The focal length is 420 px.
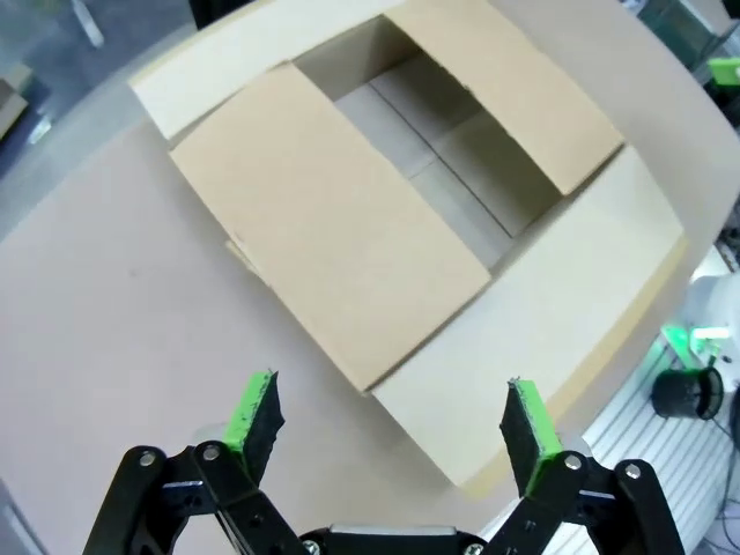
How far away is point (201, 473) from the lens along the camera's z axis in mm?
89

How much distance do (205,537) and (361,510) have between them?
0.520ft

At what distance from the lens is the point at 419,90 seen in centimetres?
45.0

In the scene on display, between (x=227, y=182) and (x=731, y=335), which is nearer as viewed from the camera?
(x=227, y=182)

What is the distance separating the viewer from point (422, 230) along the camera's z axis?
0.31 m

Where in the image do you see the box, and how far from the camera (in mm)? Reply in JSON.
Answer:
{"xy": [382, 220], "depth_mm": 306}

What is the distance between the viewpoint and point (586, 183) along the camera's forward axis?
1.100 ft

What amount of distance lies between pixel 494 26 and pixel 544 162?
16.3cm

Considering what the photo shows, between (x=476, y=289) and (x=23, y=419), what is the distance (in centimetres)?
49.3

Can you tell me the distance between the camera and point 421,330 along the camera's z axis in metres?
0.29

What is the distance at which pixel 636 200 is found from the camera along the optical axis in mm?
335

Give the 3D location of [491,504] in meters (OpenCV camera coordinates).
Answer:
(0.121, 0.221, 0.367)

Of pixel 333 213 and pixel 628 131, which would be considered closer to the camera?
pixel 333 213

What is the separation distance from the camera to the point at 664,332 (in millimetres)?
571

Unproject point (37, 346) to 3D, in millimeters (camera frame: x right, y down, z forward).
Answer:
(-368, 70, 357)

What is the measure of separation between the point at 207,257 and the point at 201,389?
12.9 cm

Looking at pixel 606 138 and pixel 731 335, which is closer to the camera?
pixel 606 138

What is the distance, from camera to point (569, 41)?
499mm
